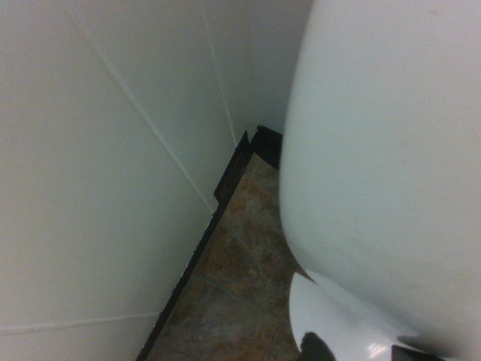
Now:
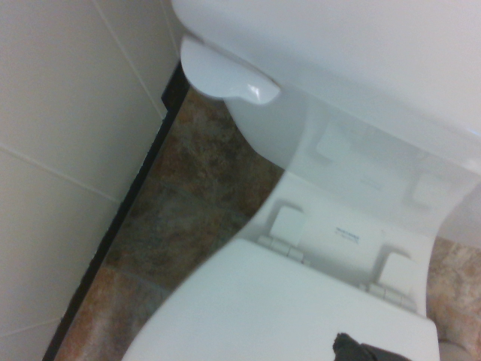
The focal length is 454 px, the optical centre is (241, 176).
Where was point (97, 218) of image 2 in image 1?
[131, 341]
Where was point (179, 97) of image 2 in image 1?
[232, 185]
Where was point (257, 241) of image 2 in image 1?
out of view
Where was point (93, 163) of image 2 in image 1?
[132, 289]
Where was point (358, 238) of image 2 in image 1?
out of view
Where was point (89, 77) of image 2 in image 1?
[135, 205]
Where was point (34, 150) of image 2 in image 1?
[58, 311]
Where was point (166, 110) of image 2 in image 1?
[217, 203]
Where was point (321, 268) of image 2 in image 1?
out of view
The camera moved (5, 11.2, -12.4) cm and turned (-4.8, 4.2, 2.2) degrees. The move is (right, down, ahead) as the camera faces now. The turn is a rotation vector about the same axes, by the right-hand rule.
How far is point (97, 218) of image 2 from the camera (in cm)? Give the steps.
Same point in image 1: (131, 341)
Lens distortion: small
Corrected for the turn = (131, 341) rotated by (4.8, -4.2, -2.2) degrees = (104, 307)
Shift in y = 307 - 218 = 89 px
Pixels from centre = 307 - 176 = 131 px
Depth = (focal length × move down - pixels from centre × move ahead) / shift = (454 × 11.2 - 131 × (-12.4)) / 89 = (5084.8 - (-1624.4)) / 89 = 6709.2 / 89 = 75.4 cm
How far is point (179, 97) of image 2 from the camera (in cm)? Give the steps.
Same point in image 1: (232, 185)
Lens distortion: small
Corrected for the turn = (232, 185) rotated by (4.8, -4.2, -2.2) degrees = (198, 148)
Shift in y = 148 - 97 = 51 px
Pixels from centre = 148 - 176 = -28 px
Depth = (focal length × move down - pixels from centre × move ahead) / shift = (454 × 11.2 - (-28) × (-12.4)) / 51 = (5084.8 - 347.2) / 51 = 4737.6 / 51 = 92.9 cm
